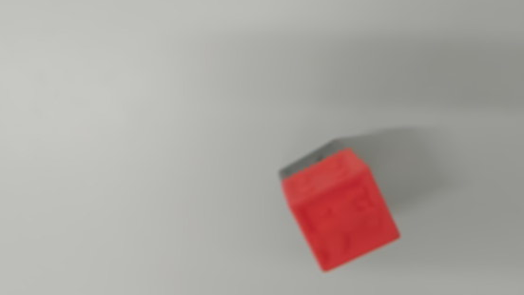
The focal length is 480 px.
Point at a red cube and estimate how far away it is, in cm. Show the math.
Pixel: (337, 205)
Edge pixels: (297, 222), (377, 185)
Size in the image = √((377 − 297)² + (222 − 185)²) = 88 px
True size ≈ 5.4 cm
Depth = focal length × true size / size in the image = 480 × 5.4 / 88 = 29.5 cm
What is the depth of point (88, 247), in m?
0.421
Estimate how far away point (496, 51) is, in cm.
37.2
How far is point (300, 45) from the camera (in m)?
0.372
